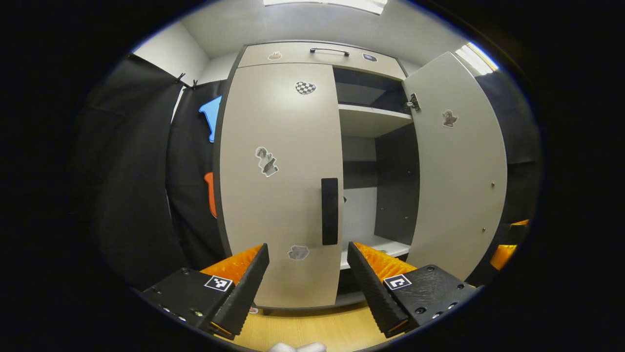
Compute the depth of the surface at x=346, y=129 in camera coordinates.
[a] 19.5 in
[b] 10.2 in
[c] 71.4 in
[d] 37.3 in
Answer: [a]
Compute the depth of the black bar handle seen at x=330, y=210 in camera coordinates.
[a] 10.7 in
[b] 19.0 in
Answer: [a]
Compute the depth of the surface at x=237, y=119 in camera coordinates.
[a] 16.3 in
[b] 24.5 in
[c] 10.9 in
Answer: [c]
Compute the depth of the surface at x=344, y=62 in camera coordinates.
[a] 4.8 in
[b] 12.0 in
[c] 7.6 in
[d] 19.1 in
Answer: [b]
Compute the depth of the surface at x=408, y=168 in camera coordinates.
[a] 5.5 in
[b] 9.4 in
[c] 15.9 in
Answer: [c]
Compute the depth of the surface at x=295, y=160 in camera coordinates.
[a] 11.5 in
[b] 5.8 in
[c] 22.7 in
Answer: [a]
